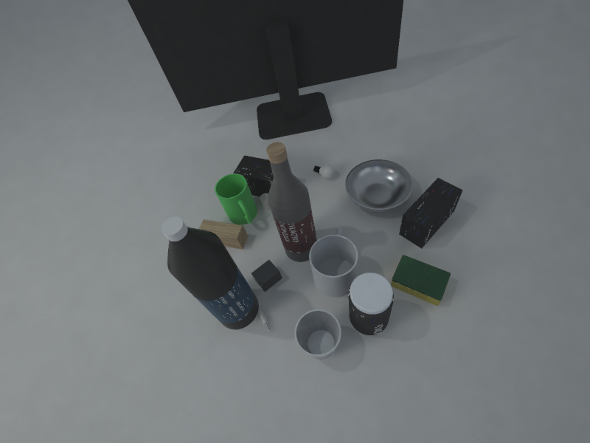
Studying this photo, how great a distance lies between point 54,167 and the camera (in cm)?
106.0

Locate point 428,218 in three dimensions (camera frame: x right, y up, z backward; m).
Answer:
(0.267, 0.007, -0.667)

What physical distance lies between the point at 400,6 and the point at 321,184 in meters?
0.47

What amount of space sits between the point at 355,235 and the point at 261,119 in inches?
19.69

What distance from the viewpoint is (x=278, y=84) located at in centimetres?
90.6

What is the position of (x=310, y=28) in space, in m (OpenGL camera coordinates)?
(0.039, 0.476, -0.824)

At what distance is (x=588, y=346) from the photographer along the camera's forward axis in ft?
1.86

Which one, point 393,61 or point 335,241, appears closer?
point 335,241

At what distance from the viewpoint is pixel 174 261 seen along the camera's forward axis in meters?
0.48

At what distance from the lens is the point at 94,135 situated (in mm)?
1128

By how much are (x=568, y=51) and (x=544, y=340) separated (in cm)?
92.9

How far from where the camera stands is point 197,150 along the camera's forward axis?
1.00 metres

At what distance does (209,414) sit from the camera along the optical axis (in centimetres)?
59.3

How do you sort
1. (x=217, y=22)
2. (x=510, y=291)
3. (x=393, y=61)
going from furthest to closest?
(x=393, y=61) → (x=217, y=22) → (x=510, y=291)

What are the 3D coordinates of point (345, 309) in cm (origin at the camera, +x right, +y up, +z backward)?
(10.0, -17.5, -66.4)

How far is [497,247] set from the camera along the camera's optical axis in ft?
2.27

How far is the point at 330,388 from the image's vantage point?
1.930ft

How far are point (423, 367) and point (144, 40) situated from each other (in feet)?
5.39

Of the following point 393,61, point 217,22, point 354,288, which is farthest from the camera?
point 393,61

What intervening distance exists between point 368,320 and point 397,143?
20.91 inches

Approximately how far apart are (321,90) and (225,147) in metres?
0.37

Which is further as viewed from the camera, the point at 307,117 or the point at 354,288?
the point at 307,117

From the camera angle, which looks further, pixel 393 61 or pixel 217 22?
pixel 393 61
